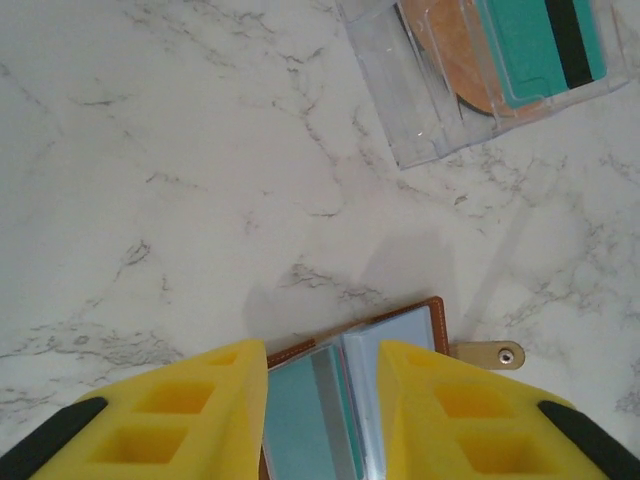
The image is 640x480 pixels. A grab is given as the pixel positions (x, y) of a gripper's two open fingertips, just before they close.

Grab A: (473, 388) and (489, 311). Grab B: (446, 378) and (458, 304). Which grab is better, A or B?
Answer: A

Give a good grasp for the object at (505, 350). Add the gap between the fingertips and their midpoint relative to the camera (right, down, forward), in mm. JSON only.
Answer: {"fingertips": [[471, 375], [484, 320]], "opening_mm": 41, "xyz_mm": [118, 81, 288]}

